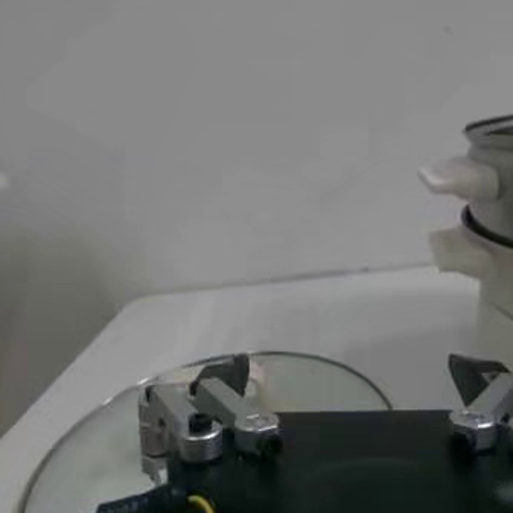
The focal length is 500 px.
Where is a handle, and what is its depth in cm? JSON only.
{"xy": [463, 178], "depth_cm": 34.1}
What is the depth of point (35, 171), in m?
0.708
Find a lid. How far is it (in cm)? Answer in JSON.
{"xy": [87, 474], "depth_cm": 37.7}
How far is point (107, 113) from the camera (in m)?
0.686
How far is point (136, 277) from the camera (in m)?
0.752
